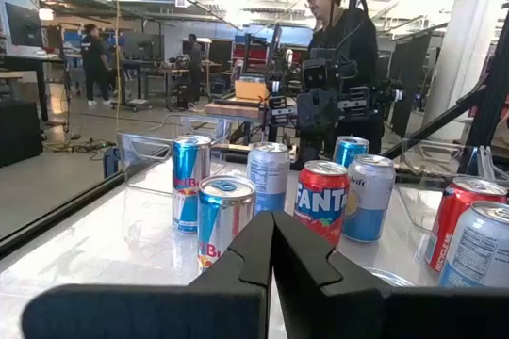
Input: First claim: the silver-blue can @ column 227, row 191 is not nearer the camera than the blue-silver can @ column 191, row 145. Second claim: the blue-silver can @ column 191, row 145 is not nearer the camera than the silver-blue can @ column 227, row 191. Which is mistaken, the second claim or the first claim?
A: the second claim
B: the first claim
Output: B
Input: Sweeping a sheet leftward across the whole view, which ends up covered last: the red soda can @ column 323, row 184 or the silver-blue can @ column 227, row 191?
A: the red soda can
B: the silver-blue can
Output: B
Input: From the camera's view, which side of the red soda can @ column 323, row 184 should I push, right or left, to slide it away from the silver-blue can @ column 227, row 191?
A: right
B: left
Output: B
